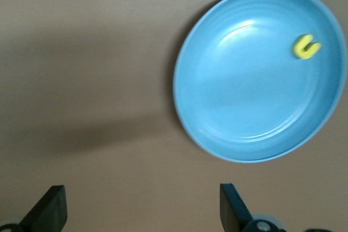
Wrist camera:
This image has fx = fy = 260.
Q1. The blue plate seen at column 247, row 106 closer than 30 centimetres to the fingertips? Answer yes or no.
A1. yes

